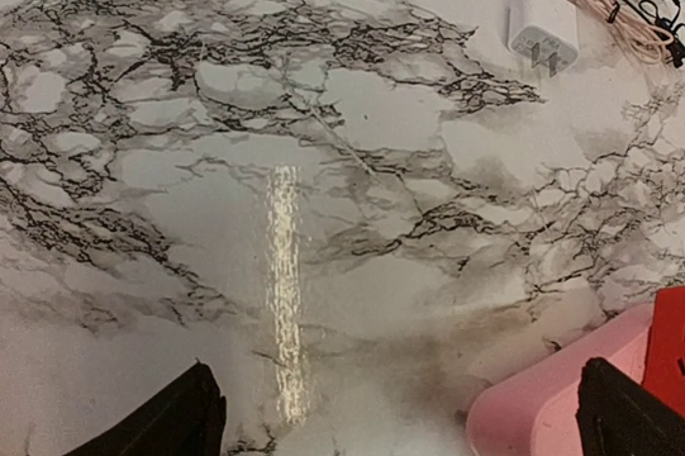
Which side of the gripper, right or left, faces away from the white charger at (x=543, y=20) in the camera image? left
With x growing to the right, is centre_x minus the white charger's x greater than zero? no
